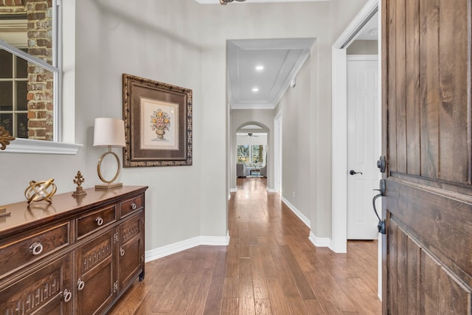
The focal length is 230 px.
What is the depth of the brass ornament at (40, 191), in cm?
137.4
